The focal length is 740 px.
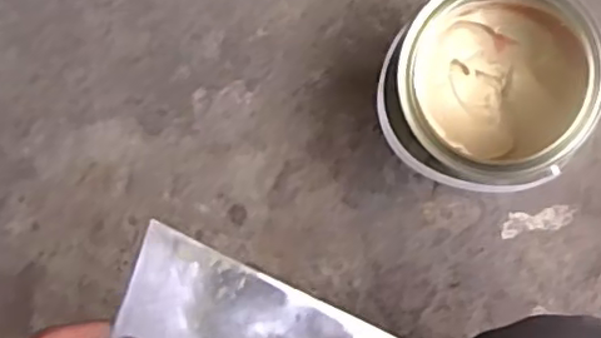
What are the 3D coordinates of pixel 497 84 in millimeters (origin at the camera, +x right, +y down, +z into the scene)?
(176, -74, 645)

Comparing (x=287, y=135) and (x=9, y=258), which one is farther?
(x=9, y=258)

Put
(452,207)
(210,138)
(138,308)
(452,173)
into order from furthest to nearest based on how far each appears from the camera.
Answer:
(210,138)
(452,207)
(452,173)
(138,308)

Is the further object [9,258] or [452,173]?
[9,258]

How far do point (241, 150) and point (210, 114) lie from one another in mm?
52

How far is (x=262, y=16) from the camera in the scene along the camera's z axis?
791 mm

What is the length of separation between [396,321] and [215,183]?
23.6 centimetres

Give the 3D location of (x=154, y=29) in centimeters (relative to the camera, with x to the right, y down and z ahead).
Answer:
(-14.8, -14.4, 82.6)

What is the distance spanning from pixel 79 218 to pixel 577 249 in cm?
52.5

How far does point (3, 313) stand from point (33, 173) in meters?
0.17

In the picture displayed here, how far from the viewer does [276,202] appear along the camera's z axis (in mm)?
767

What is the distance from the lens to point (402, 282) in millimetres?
721

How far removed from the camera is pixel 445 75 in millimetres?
651

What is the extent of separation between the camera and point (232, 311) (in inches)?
13.73

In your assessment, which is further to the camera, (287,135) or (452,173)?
(287,135)

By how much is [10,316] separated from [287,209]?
360 millimetres

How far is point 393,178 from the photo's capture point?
0.73 m

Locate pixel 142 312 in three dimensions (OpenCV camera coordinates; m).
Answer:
(-0.070, 0.066, 0.342)

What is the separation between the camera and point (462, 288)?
70.9cm

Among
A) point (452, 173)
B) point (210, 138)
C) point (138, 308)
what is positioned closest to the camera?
point (138, 308)

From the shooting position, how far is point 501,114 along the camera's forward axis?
64.0cm

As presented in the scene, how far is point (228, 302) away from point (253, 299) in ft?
0.04

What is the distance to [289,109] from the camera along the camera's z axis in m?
0.77
